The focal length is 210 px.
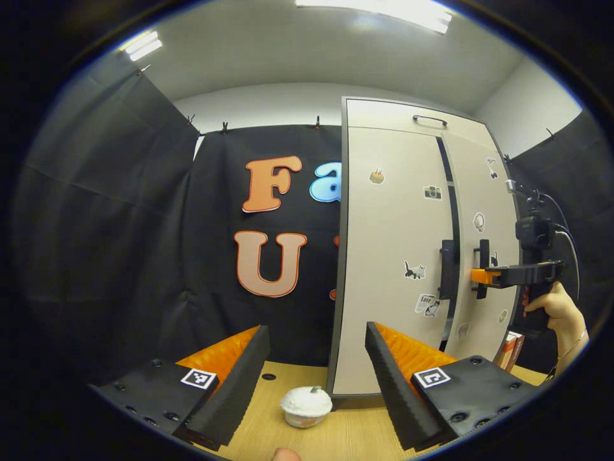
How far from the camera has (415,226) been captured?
1.363 ft

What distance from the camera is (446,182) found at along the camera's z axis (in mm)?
424

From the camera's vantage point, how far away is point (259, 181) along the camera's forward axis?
0.953 metres

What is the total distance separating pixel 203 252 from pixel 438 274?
945mm

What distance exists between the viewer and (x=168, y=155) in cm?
75.2

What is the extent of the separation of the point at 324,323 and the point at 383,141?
2.742 feet

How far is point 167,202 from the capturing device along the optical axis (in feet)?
2.614

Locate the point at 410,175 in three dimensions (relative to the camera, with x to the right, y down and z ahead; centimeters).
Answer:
(25.3, -15.6, 44.1)

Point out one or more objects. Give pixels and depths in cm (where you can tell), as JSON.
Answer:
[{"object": "shoe cabinet", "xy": [417, 121], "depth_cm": 47.4}, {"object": "small white cup", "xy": [306, 406]}]

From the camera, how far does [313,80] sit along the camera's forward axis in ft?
5.495

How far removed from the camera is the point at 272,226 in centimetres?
90.9

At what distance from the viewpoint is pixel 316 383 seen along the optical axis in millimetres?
643

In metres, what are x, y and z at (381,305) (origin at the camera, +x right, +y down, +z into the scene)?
(0.160, 0.183, 0.394)

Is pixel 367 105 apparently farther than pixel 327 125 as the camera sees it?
No

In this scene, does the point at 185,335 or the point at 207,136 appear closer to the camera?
the point at 185,335

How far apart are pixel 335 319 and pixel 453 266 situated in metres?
0.296

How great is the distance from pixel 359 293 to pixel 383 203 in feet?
0.761
